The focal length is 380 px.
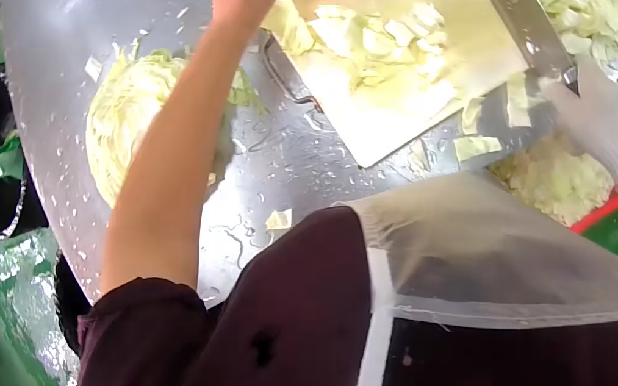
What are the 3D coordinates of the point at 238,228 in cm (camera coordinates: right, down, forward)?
(-9.5, 4.6, 49.2)

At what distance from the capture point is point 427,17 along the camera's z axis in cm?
37.5

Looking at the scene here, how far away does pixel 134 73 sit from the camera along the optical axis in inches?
17.63

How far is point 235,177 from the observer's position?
1.589 ft

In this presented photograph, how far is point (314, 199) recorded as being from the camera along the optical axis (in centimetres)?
46.3

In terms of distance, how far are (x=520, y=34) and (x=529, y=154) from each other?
2.027ft

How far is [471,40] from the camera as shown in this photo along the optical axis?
38.0 cm

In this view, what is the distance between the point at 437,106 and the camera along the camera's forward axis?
0.402 metres

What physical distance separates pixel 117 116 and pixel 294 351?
16.86 inches

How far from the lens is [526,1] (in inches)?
11.84

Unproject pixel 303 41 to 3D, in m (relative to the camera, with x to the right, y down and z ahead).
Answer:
(-0.014, -0.176, 0.414)

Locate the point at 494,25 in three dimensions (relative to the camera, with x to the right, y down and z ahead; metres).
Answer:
(0.205, -0.203, 0.370)

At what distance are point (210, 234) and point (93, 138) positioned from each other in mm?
224

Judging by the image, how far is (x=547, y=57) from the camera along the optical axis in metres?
0.323

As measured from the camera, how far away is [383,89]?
16.04 inches
